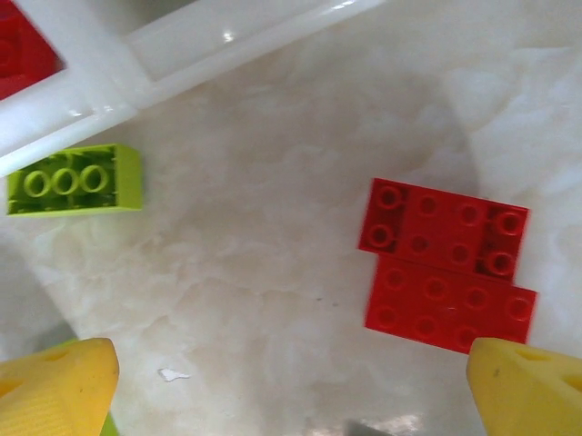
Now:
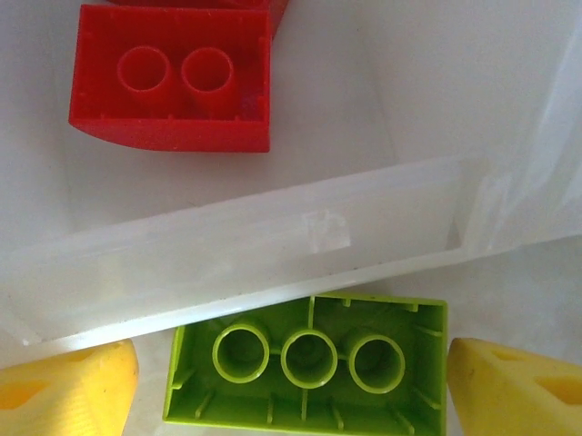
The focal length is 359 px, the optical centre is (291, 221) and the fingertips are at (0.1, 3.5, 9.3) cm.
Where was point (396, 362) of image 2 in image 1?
[103, 177]
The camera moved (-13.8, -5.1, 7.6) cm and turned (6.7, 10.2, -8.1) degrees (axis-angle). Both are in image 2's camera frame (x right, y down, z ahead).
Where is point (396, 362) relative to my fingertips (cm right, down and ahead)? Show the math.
In image 1: (103, 177)
Lens distortion: small
Corrected for the turn = (103, 177) rotated by (-6.7, -10.2, 8.1) degrees = (22, 183)
Disparity in x = 22 - 396 = -374 px
Pixels from centre = 22 - 291 = -269 px
Depth = (focal length * move right - pixels from centre * move ahead) / disparity = (359 * (-13.8) - (-269) * 7.6) / (-374) = (-4954.2 - (-2044.4)) / (-374) = -2909.8 / (-374) = 7.8 cm
Right of the camera = (x - centre x) * depth / focal length = (396 - 291) * 7.8 / 359 = 2.3 cm
Down from the camera = (y - centre y) * depth / focal length = (362 - 221) * 7.8 / 359 = 3.1 cm
From the fingertips = (right, down, depth) - fingertips = (2.3, 3.1, 7.8) - (0.1, 3.5, 9.3) = (2.2, -0.4, -1.5) cm
Between the fingers? maybe
